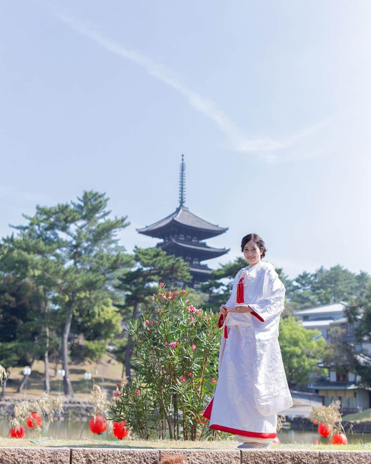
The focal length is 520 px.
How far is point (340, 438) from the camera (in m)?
5.656
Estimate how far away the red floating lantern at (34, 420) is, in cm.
760.9
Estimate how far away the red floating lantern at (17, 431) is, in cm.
622.7
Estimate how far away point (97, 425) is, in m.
6.504
